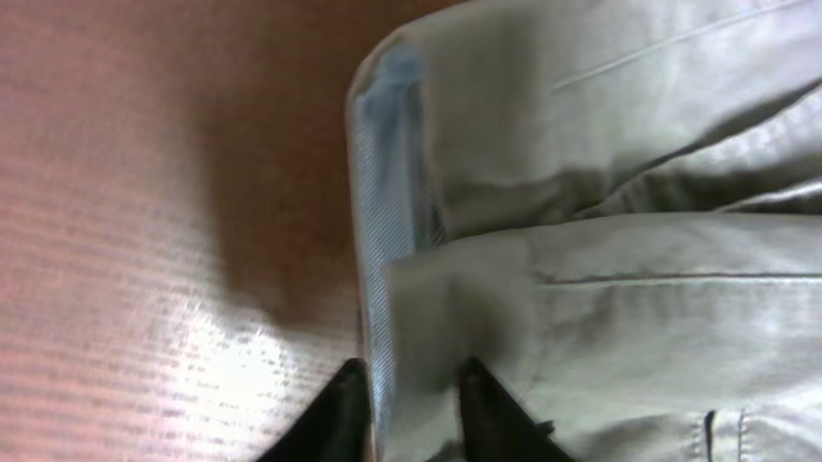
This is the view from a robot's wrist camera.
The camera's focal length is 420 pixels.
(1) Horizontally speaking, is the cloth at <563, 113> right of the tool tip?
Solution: yes
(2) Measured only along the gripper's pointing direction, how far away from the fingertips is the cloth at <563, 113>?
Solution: 1.7 in
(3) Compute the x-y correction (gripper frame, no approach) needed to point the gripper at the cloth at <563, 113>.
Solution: right by 1.6 in; up by 2.0 in
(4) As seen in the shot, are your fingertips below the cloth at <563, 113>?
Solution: yes
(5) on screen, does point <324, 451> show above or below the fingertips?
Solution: below
